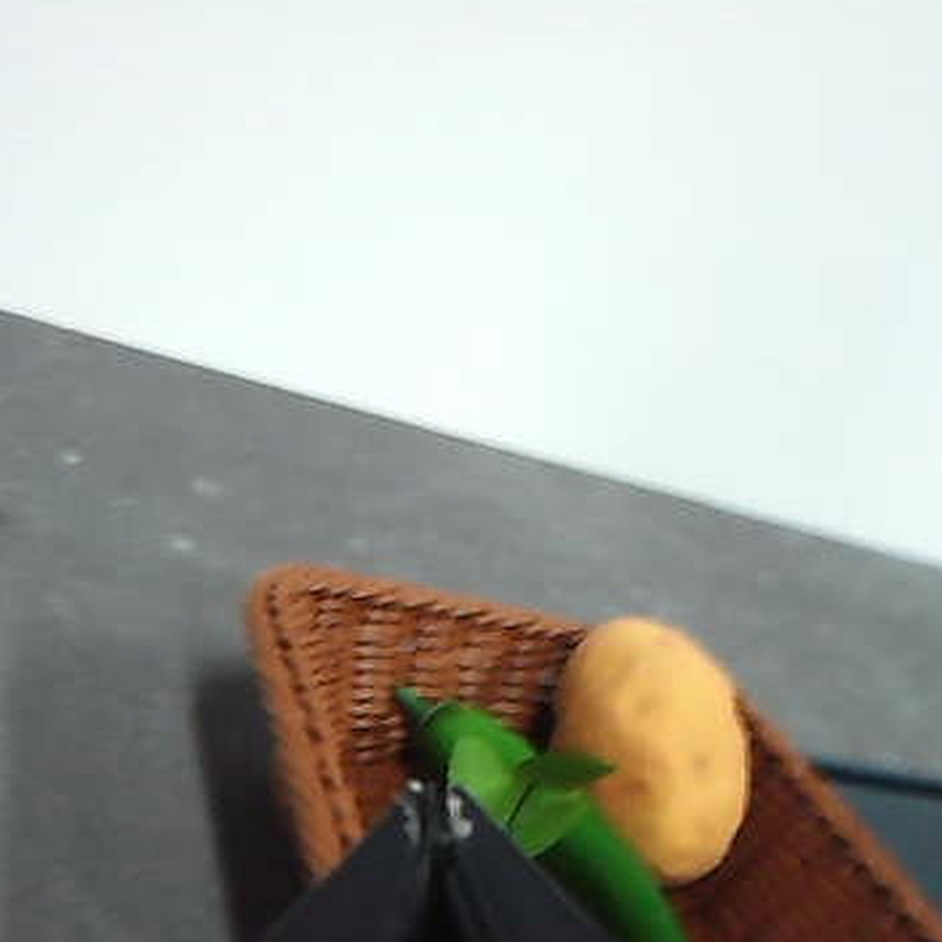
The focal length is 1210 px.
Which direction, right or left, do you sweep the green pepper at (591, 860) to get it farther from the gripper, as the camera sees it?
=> right
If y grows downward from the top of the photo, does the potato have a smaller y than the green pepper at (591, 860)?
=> yes
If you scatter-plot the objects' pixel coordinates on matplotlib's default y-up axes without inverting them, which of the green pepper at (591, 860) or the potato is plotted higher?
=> the green pepper
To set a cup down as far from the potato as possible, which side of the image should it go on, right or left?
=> left
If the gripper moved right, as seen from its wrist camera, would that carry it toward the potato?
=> yes
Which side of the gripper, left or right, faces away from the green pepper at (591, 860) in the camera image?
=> left
